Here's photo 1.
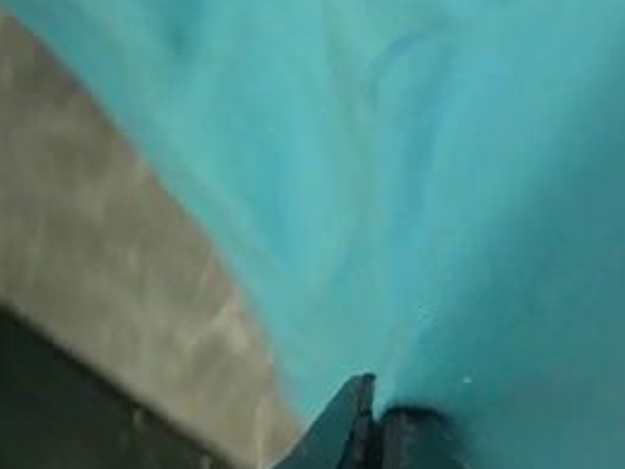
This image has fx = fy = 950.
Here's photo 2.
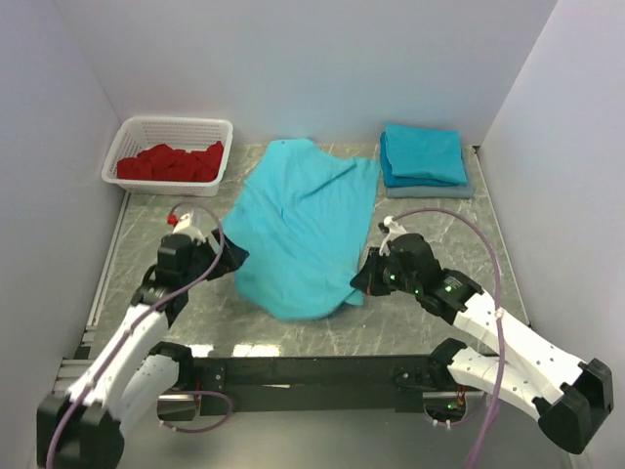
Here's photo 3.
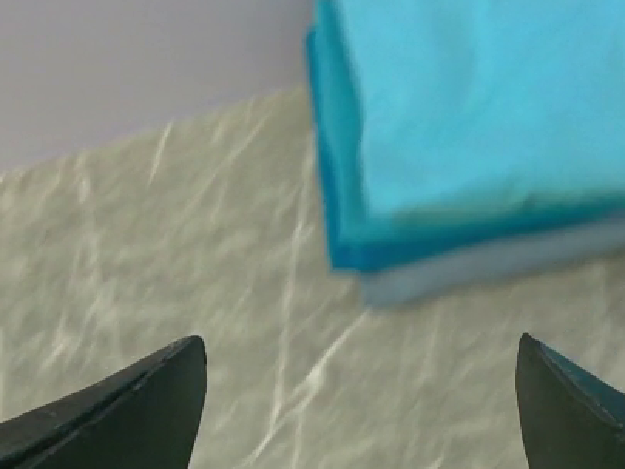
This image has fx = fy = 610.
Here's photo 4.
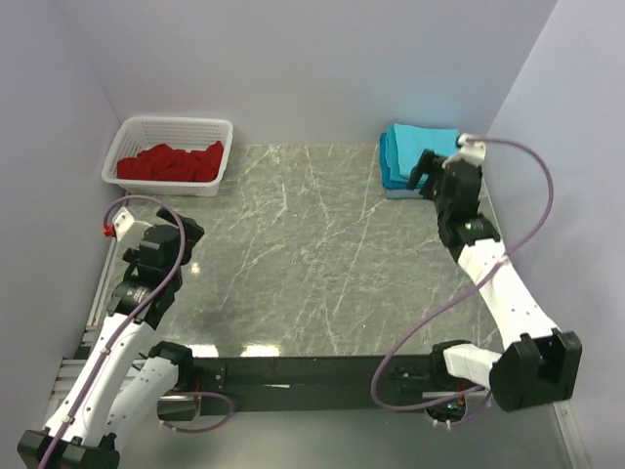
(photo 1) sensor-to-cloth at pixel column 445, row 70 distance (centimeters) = 27.4
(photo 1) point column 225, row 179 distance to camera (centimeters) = 34.0
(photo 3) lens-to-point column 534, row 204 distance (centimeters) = 35.4
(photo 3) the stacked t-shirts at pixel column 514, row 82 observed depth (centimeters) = 37.7
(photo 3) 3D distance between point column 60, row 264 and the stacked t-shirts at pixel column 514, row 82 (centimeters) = 40.2
